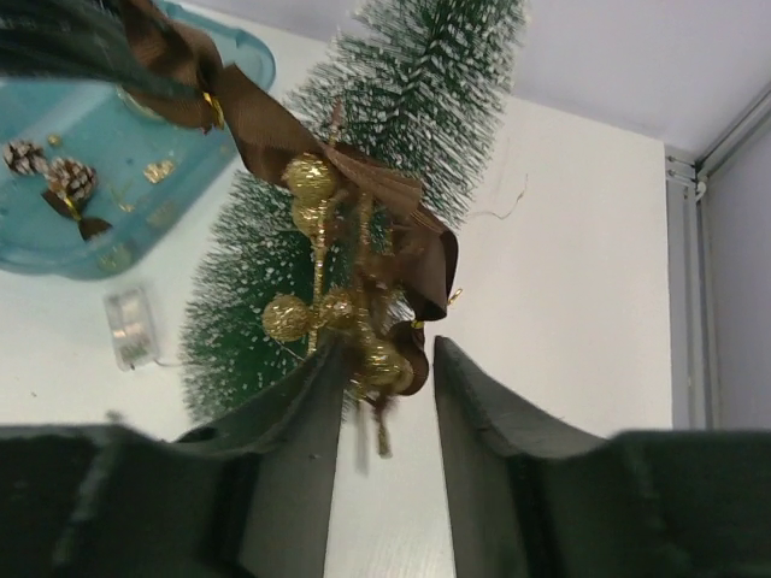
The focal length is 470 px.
### How far is the gold ball at (311, 180) from the teal tray at (105, 131)? Reply in plain English.
Straight line: 56 cm.

